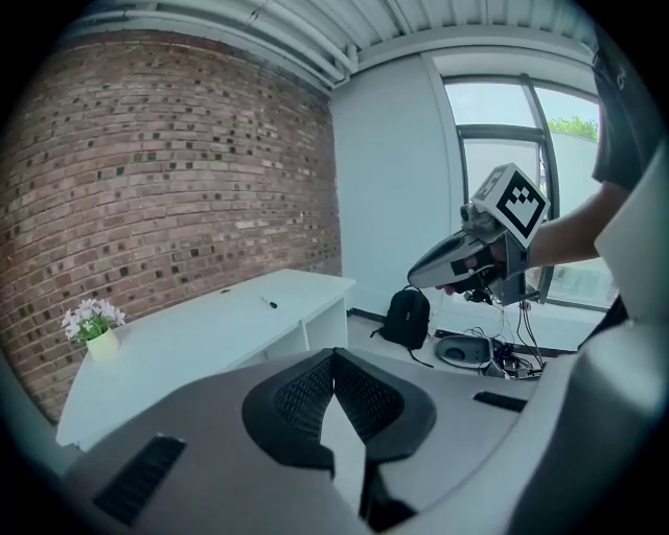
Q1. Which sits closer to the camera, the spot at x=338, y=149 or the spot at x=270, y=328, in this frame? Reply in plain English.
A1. That would be the spot at x=270, y=328.

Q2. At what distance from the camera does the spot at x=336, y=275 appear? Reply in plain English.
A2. The spot at x=336, y=275 sits about 1.751 m away.

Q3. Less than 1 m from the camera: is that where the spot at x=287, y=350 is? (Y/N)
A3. Y

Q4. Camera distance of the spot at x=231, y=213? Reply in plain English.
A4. 0.827 m or so.

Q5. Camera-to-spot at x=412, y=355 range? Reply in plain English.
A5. Roughly 1.145 m from the viewpoint.

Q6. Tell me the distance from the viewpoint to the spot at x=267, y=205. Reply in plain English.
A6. Approximately 1.006 m.

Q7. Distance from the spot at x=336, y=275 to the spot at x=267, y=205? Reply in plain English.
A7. Just about 1.027 m.

